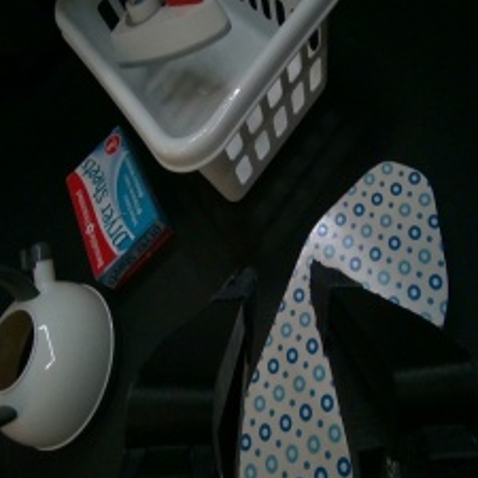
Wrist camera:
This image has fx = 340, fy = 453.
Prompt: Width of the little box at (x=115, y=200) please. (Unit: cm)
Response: 8.9 cm

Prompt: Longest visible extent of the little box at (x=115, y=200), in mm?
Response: 130 mm

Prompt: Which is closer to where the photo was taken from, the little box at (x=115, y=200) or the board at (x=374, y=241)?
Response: the board

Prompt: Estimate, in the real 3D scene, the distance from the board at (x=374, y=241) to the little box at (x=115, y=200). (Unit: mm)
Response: 275 mm

